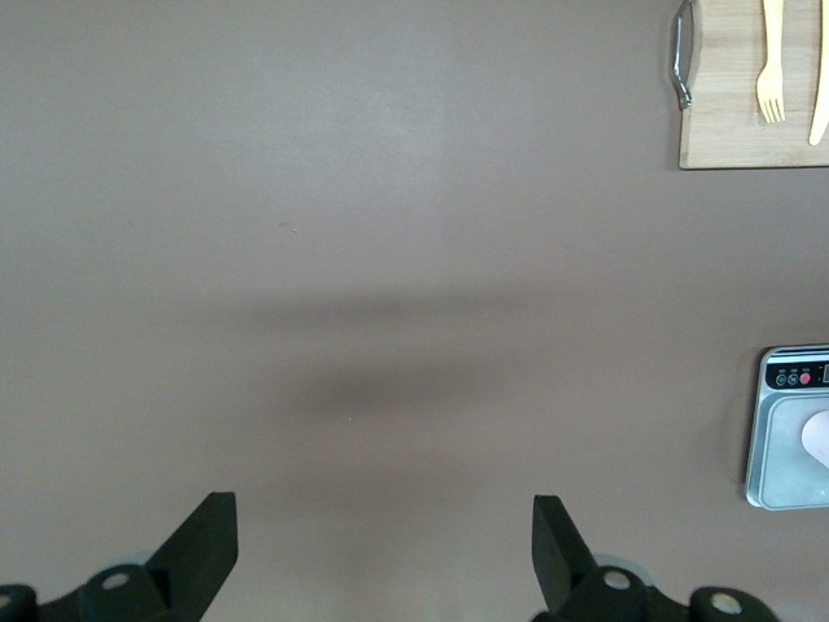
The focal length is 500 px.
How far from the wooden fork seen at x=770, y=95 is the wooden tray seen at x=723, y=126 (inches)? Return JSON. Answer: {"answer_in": 2.1}
